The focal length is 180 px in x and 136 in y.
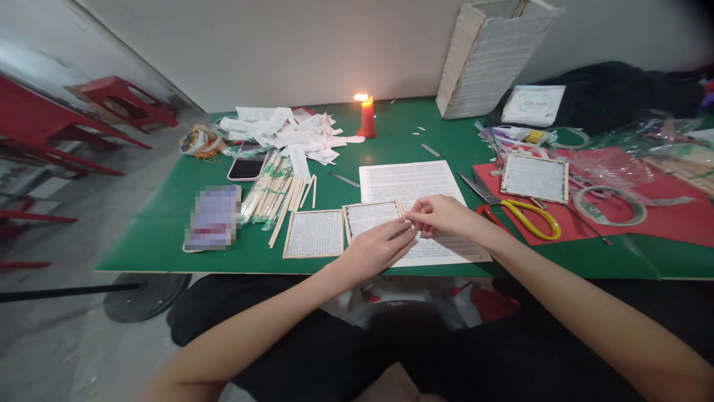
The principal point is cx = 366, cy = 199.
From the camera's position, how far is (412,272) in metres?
0.278

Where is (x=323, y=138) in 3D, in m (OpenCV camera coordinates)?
(-0.107, -0.202, 0.436)

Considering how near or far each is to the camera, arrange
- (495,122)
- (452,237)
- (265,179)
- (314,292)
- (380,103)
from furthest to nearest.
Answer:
(380,103) → (495,122) → (265,179) → (452,237) → (314,292)

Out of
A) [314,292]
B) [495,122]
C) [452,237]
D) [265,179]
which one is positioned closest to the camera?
[314,292]

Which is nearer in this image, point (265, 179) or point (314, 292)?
point (314, 292)

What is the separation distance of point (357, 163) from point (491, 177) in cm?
27.6

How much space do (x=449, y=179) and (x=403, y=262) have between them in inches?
8.82

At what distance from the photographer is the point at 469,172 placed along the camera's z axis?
0.358 metres

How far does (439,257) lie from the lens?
10.80 inches

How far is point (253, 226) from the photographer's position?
0.326m

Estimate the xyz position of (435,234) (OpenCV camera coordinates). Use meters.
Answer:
(0.113, 0.075, 0.290)

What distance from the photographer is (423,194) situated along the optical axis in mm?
336

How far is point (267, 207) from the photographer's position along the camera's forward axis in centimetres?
33.9

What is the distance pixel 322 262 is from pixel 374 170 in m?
0.251

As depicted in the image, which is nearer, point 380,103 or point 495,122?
point 495,122

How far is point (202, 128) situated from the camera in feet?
1.471

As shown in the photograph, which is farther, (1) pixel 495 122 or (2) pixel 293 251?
(1) pixel 495 122

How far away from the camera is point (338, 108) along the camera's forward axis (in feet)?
1.656

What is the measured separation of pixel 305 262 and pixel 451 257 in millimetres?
235

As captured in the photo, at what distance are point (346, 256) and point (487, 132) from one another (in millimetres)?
458

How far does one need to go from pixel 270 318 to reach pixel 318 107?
62.2 centimetres

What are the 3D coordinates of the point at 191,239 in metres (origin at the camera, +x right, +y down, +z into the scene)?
(-0.295, 0.088, 0.296)

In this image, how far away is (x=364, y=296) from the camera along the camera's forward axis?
2.957 ft
